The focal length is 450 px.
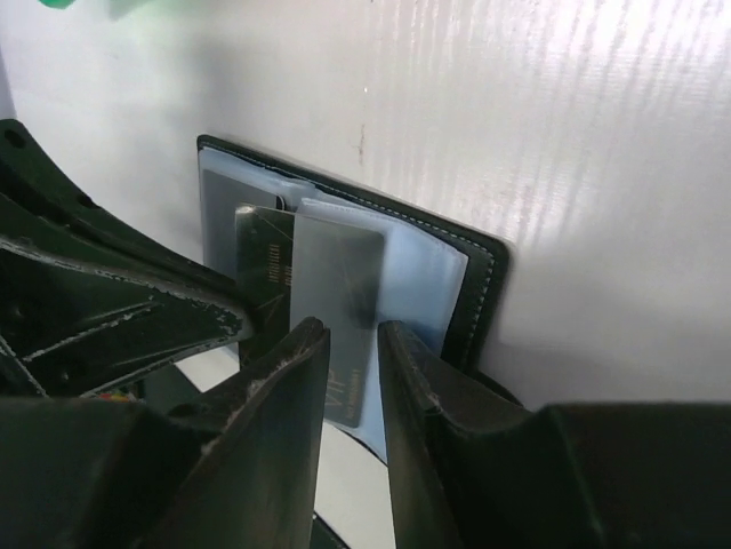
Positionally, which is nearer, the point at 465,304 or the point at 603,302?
the point at 603,302

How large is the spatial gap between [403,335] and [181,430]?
86 millimetres

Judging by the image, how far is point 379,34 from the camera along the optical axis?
0.13m

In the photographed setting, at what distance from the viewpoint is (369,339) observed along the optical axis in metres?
0.16

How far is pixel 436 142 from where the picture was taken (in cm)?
12.6

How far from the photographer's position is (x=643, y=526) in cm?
2.8

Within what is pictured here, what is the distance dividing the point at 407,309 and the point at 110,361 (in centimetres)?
11.7

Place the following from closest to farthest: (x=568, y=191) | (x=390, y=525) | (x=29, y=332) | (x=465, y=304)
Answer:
(x=568, y=191), (x=465, y=304), (x=29, y=332), (x=390, y=525)

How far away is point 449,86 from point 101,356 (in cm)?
15.6

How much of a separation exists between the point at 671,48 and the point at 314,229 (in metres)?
0.11

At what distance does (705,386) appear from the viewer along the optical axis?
93 millimetres

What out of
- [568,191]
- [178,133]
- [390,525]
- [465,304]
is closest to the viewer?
[568,191]

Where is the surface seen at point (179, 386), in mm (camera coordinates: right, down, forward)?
(-137, 86, 335)

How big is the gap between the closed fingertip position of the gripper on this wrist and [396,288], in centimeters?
2.0

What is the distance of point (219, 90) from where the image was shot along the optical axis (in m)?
0.20

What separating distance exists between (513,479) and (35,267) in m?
0.17

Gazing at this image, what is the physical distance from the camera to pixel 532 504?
0.03 meters

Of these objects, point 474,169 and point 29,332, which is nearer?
point 474,169

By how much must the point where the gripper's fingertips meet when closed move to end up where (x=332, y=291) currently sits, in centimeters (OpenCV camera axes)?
(-0.8, -1.2, 0.9)

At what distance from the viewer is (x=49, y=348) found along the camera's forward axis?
162 millimetres

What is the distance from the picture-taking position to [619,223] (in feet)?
0.32

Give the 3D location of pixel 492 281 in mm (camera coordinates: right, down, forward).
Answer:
(35, 3, 120)

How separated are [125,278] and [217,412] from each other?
10.7cm

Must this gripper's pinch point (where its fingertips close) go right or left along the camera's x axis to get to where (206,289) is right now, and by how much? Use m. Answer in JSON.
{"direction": "left", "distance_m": 0.055}

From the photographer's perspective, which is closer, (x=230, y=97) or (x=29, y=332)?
(x=29, y=332)

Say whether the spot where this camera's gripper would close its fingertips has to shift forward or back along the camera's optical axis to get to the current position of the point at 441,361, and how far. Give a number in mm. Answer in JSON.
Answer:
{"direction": "back", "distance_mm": 49}

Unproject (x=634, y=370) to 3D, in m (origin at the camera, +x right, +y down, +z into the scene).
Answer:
(0.063, 0.023, 0.103)
